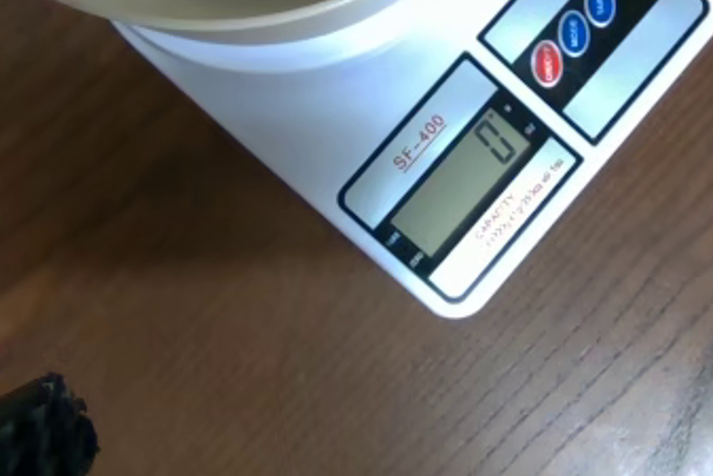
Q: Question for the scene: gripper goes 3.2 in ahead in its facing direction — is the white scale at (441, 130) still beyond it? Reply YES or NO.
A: YES
